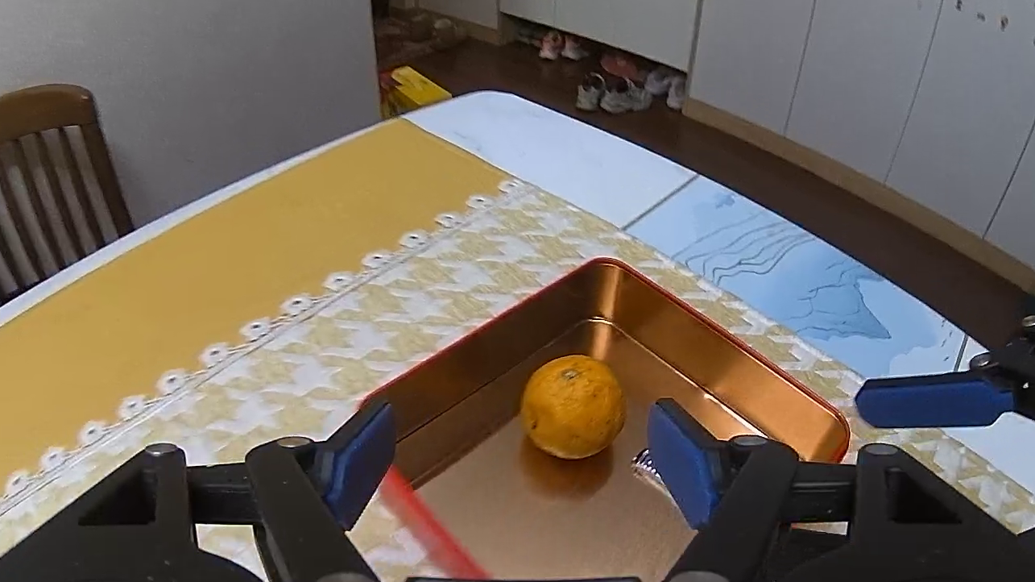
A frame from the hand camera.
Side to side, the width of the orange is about 2 inches.
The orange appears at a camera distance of 11 inches.
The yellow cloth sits 13 inches from the camera.
